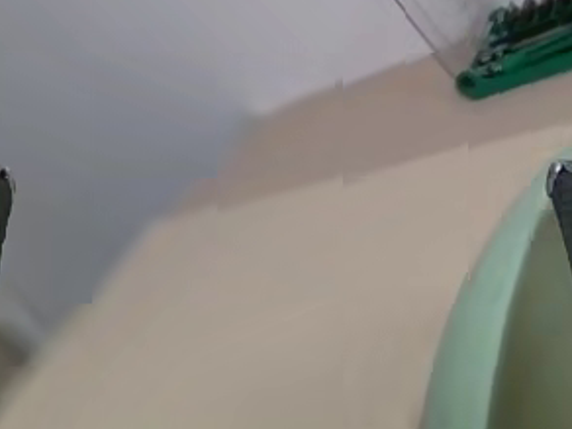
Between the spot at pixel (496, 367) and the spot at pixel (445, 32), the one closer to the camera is the spot at pixel (496, 367).
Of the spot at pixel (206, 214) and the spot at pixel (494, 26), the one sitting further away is the spot at pixel (206, 214).
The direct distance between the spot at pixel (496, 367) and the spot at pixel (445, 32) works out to 663 mm.
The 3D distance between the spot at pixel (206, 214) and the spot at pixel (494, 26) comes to 364 mm.
